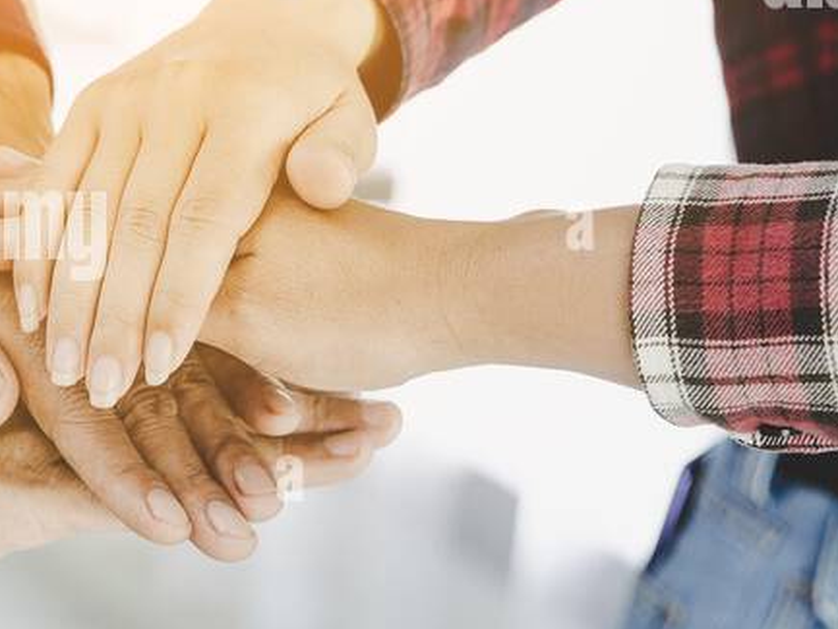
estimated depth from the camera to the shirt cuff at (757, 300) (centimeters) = 143.7
